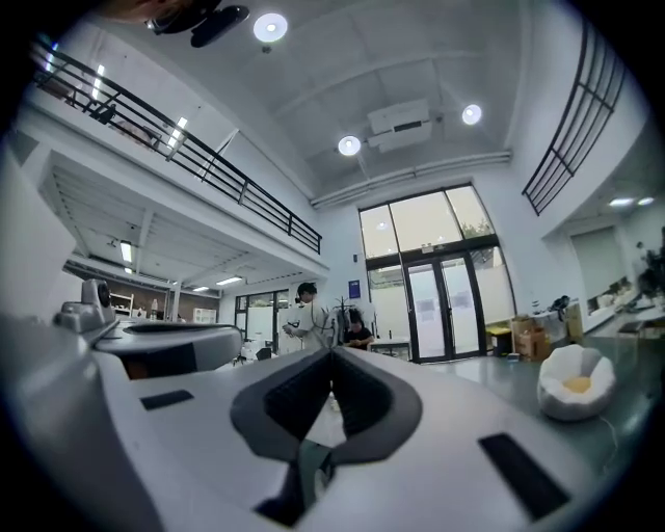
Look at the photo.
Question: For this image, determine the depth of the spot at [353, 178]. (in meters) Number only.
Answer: 4.28

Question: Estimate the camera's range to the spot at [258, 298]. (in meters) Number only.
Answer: 5.04

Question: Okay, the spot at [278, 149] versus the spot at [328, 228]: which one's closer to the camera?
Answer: spot at [278, 149]

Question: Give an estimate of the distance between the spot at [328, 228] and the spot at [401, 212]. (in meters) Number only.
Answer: 2.13

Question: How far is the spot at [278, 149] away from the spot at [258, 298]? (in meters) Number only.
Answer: 4.57

